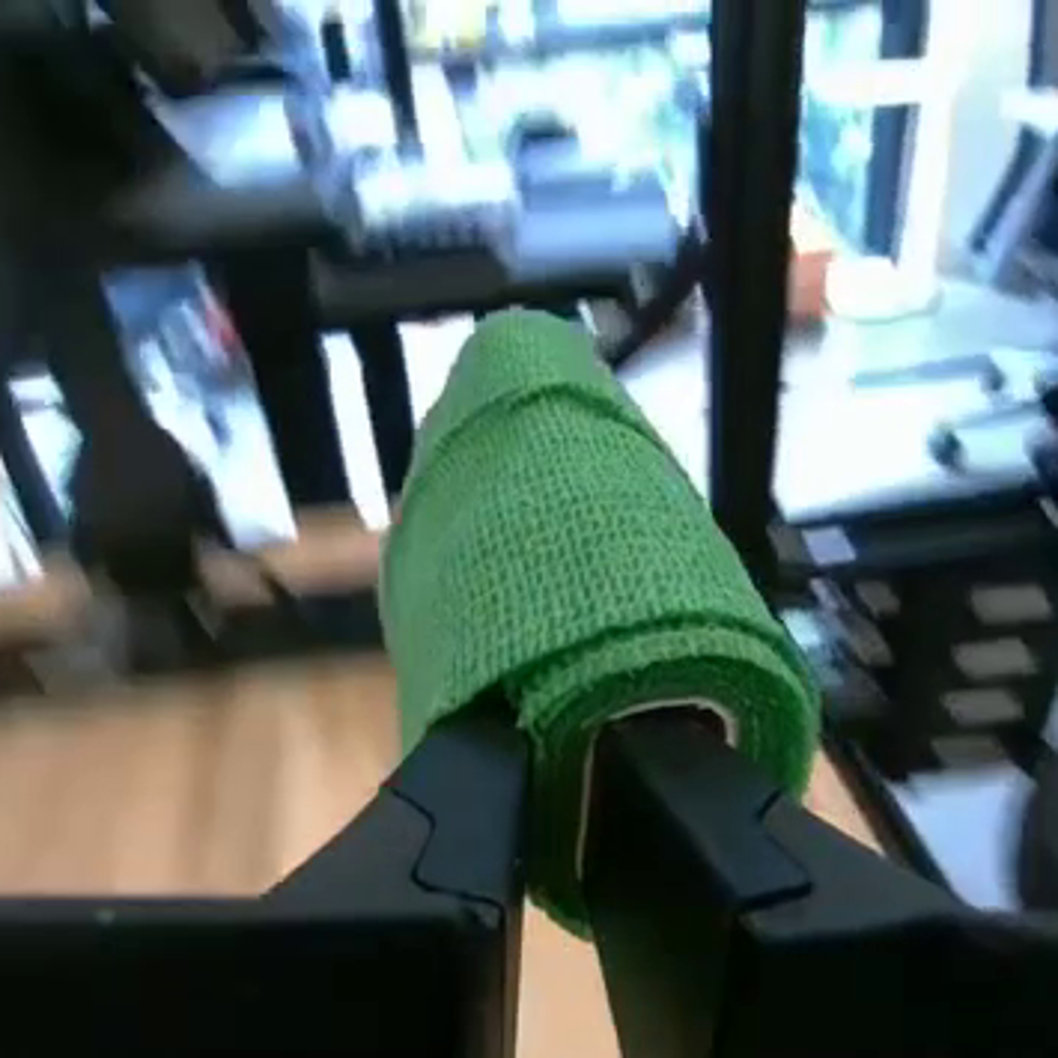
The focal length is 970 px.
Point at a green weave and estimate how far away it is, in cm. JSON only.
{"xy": [567, 594], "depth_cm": 9.5}
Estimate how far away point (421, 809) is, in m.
0.07
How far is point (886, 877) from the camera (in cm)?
6.0
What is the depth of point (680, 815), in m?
0.07
